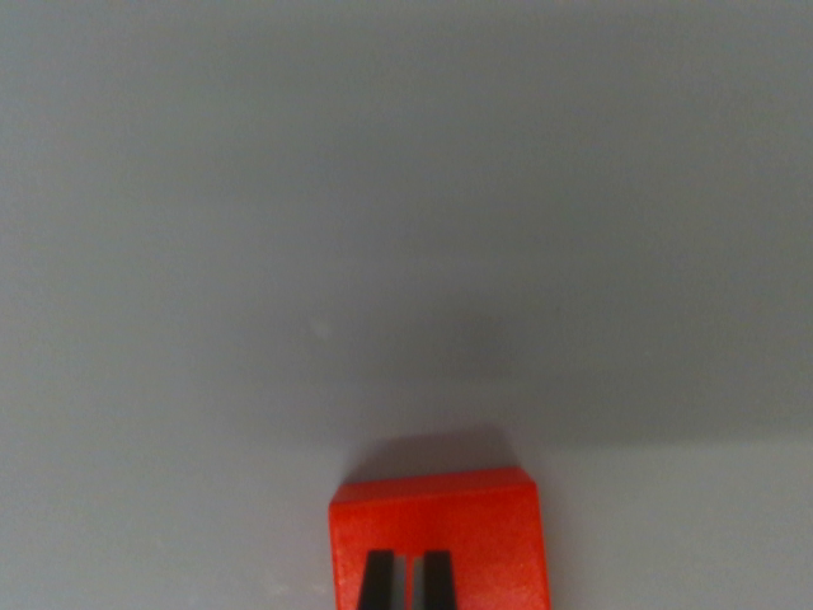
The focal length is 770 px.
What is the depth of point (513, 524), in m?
0.162
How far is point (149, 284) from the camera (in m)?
0.183
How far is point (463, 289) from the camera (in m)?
0.184
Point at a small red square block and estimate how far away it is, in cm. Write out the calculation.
Position in the image: (480, 515)
Edge pixels: (333, 554), (541, 537)
Size in the image = √((541 - 333)² + (554 - 537)²) = 209 px
Actual size ≈ 4.3 cm
Depth = focal length × actual size / size in the image = 770 × 4.3 / 209 = 15.8 cm
